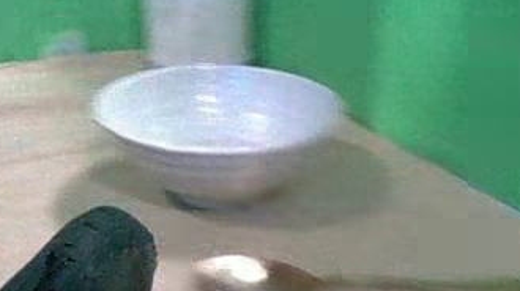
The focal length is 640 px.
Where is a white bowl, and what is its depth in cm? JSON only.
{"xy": [224, 134], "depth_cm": 47.1}
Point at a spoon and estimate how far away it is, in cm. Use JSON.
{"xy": [248, 280], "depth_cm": 34.4}
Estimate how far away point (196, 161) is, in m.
0.349
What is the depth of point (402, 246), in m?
0.387
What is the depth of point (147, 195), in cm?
42.2
